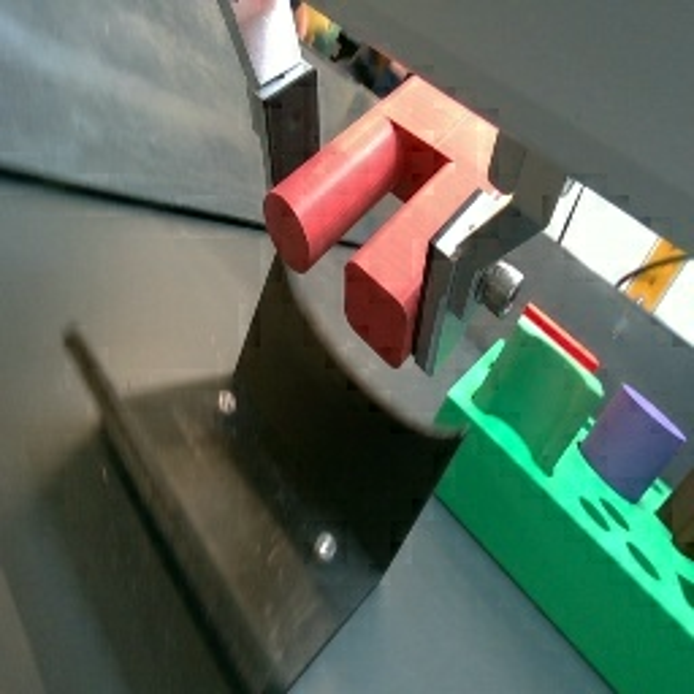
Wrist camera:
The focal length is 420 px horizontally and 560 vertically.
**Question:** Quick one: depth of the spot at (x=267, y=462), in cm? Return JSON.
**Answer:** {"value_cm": 21.2}

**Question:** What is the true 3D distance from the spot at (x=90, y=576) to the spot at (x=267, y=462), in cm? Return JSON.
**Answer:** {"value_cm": 8.6}

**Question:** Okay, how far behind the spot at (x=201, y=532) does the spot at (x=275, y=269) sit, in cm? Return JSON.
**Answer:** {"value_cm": 6.1}

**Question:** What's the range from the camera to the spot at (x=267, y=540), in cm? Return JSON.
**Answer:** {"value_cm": 18.0}

